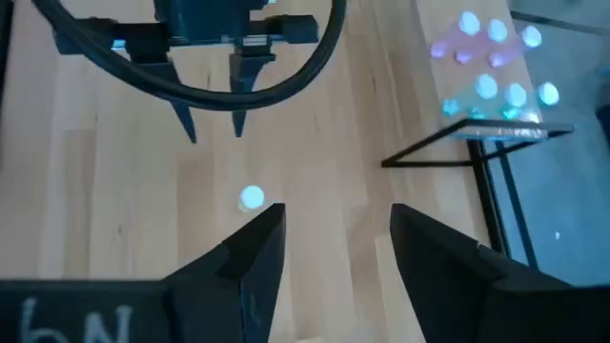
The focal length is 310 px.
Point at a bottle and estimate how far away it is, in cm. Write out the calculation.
Pixel: (250, 196)
Endpoints: (240, 197), (264, 197)
Size in the image = 264 − 240 = 24 px
Real size ≈ 2.8 cm
Depth = focal length × real size ÷ size in the image = 310 × 2.8 ÷ 24 = 36.2 cm
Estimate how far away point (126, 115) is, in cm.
40.4
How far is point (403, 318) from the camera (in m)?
0.465
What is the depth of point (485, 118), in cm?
40.4
